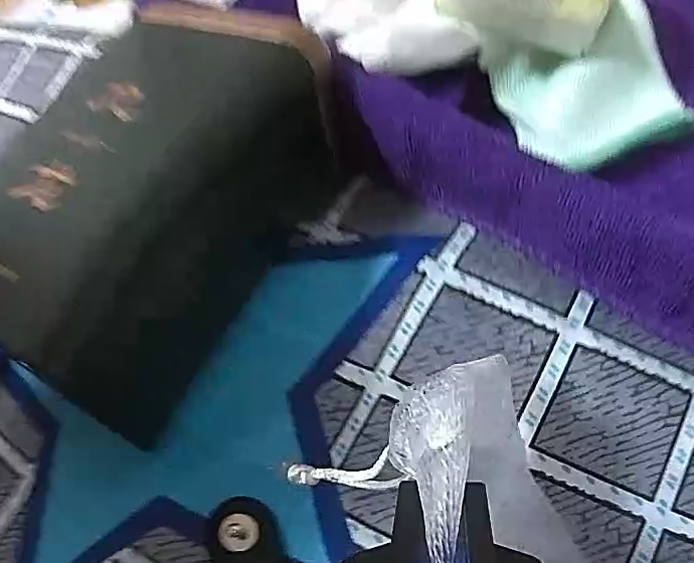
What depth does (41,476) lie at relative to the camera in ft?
0.566

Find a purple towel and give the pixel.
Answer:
[680, 202]

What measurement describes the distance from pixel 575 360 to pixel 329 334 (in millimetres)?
72

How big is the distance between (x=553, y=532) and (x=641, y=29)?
0.172 meters

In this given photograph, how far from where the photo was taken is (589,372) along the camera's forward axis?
16.1 centimetres

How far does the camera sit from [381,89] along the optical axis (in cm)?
17.8

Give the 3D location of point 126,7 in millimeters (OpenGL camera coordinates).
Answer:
(-133, 161, -324)

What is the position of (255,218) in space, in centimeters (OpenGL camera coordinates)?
(-2.6, 1.8, -17.6)

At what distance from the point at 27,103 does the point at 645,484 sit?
0.302 meters

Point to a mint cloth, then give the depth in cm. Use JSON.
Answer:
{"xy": [579, 102], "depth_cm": 19.2}

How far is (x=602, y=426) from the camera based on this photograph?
15.3 centimetres

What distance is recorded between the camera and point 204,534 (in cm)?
15.4

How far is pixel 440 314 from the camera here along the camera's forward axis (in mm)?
177

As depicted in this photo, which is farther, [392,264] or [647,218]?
[392,264]

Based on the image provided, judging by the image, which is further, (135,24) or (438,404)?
(135,24)

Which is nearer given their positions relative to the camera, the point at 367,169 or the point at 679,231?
the point at 679,231

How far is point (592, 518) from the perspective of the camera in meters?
0.140

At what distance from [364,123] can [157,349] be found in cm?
8.9

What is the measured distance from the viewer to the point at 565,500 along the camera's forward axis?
144 millimetres

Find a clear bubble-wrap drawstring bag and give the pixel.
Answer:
(459,423)
